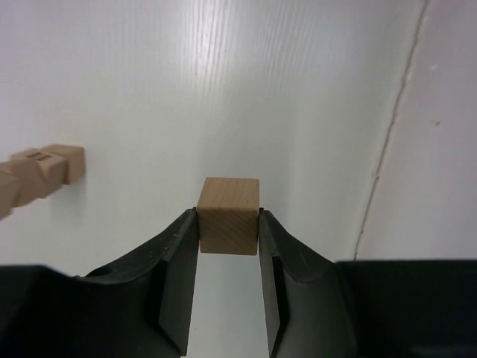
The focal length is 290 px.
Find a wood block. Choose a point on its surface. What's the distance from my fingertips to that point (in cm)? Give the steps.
Where the fingertips would meet: at (228, 215), depth: about 14.9 cm
Wood block: at (229, 201), depth: about 14.1 cm
Ahead = object depth - fingertip depth = 14.1 - 14.9 = -0.8 cm
Right of the fingertips: about 0.1 cm
Down from the fingertips: about -0.8 cm
Straight-line distance = sqrt(ahead^2 + right^2 + down^2) = sqrt((-0.8)^2 + 0.1^2 + (-0.8)^2) = 1.1 cm
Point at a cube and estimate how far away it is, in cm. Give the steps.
Pixel: (52, 164)
Edges: (30, 148), (60, 186)
Apparent size = sqrt((60 - 30)^2 + (186 - 148)^2) = 48 px
Actual size: about 4.0 cm
Distance = focal length * actual size / apparent size = 290 * 4.0 / 48 = 24.2 cm
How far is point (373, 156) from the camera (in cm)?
29.5
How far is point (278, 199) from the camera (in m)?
0.31
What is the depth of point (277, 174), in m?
0.30
